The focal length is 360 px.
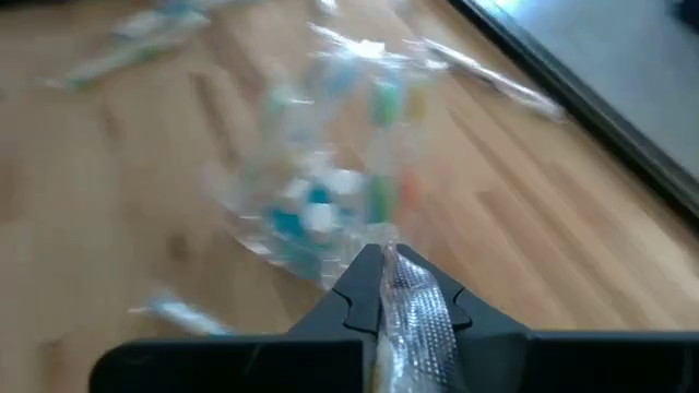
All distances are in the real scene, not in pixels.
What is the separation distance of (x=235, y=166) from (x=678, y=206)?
47.0 centimetres

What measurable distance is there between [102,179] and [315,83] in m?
0.255

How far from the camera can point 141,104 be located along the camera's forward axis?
40.2 centimetres

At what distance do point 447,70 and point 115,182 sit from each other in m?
0.411

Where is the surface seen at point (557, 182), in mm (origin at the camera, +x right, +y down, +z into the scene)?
(221, -14, 384)

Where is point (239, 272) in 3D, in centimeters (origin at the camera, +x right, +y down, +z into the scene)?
(-10.2, 6.7, 31.0)

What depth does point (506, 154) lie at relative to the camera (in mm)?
400

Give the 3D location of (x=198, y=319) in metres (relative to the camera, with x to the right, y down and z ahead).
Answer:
(-0.126, 0.099, 0.281)

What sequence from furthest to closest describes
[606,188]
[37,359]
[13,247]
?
[606,188], [13,247], [37,359]

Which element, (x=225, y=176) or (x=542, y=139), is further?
(x=542, y=139)

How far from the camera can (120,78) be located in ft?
1.378

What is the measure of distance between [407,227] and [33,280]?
32.9 centimetres

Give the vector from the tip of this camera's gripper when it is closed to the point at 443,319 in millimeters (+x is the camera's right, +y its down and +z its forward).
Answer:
(5, 3, -47)

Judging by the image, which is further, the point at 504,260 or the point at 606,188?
the point at 606,188

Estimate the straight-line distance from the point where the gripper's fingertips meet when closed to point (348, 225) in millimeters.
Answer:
153

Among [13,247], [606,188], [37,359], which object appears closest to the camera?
[37,359]

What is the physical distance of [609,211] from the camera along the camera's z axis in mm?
367

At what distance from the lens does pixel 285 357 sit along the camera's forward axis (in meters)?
0.034

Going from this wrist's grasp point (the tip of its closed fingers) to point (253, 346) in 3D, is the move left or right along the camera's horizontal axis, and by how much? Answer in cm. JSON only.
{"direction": "left", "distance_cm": 2.1}

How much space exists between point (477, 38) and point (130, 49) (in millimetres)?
468

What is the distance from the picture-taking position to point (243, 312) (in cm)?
29.2

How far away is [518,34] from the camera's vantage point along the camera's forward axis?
1.592 feet

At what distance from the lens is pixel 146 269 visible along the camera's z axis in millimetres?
306

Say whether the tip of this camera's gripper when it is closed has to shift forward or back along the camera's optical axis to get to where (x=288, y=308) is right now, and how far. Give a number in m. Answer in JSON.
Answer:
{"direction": "forward", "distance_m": 0.188}

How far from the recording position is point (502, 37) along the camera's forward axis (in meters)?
0.489

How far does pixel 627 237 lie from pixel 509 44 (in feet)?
0.948

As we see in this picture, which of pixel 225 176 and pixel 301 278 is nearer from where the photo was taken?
pixel 301 278
